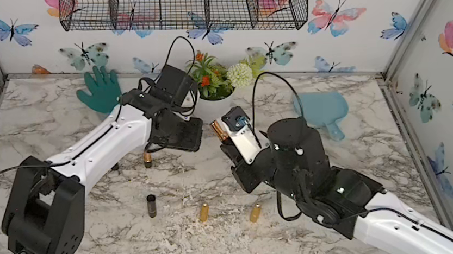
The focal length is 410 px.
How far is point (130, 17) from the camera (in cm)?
112.3
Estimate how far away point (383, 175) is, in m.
1.018
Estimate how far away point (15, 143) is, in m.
1.090
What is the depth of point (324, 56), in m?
1.233
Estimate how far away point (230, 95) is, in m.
1.035
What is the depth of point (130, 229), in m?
0.928
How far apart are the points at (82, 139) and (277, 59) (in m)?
0.816
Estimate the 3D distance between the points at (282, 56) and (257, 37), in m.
0.106
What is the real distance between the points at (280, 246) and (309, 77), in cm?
54.9
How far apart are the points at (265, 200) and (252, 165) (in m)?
0.339
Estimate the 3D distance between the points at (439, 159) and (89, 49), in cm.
99.4
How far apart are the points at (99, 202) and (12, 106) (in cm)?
41.3
